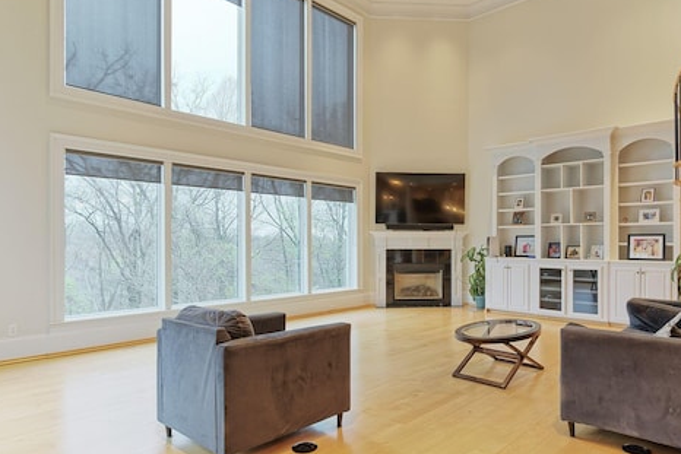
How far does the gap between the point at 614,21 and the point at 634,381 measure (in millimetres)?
6425

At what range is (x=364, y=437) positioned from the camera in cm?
291

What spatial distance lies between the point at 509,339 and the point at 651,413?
1.26 m

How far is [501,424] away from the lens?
302 centimetres

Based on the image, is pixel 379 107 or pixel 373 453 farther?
pixel 379 107

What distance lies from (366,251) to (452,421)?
5.48 m

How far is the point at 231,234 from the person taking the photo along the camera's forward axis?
6.86 m

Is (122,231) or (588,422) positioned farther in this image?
(122,231)

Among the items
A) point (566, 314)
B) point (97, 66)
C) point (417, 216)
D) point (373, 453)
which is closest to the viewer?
point (373, 453)

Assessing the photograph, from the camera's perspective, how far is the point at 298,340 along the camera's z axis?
281 centimetres

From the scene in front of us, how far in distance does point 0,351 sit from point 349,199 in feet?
17.0

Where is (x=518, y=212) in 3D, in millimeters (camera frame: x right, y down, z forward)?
(2969, -243, 7740)

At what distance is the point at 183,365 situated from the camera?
2813mm

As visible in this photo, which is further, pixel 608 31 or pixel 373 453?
pixel 608 31

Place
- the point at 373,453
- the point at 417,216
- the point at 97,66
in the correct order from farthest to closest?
the point at 417,216 > the point at 97,66 > the point at 373,453

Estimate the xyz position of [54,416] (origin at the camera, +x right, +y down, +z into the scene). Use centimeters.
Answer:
(-194, 131, 346)

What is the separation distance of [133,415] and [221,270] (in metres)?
3.37

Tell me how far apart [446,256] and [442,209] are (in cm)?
84

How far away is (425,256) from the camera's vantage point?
333 inches

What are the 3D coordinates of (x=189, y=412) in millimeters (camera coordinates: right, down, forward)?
(-841, 1048, 2766)

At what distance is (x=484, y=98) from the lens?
8532mm

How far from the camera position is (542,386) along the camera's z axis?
377cm

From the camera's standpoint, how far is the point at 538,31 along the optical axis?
7.83 m
